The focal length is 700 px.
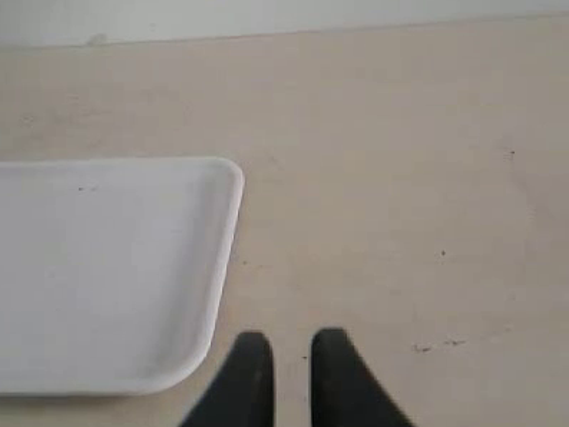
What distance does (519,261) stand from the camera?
38.1 centimetres

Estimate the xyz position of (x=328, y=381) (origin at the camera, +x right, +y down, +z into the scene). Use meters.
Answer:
(0.006, 0.023, 0.098)

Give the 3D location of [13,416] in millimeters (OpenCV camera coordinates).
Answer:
(-124, 93, 332)

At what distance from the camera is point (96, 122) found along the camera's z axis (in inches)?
21.49

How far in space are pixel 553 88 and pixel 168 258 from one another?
1.034ft

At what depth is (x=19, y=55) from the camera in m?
0.660

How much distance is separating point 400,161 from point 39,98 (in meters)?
0.311

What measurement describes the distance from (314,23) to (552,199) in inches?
12.03

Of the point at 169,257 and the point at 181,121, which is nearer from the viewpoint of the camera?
the point at 169,257

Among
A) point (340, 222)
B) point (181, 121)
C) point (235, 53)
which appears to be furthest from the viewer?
point (235, 53)

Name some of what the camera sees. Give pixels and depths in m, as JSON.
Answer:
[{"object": "tray", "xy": [40, 264], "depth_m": 0.415}]

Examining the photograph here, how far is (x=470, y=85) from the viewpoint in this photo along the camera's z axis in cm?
53.9

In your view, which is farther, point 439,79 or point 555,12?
point 555,12

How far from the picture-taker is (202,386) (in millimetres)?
334

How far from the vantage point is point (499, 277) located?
1.222ft

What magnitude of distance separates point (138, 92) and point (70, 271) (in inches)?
8.60

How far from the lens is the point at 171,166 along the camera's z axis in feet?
1.571

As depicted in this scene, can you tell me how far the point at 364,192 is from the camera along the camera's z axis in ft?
1.452
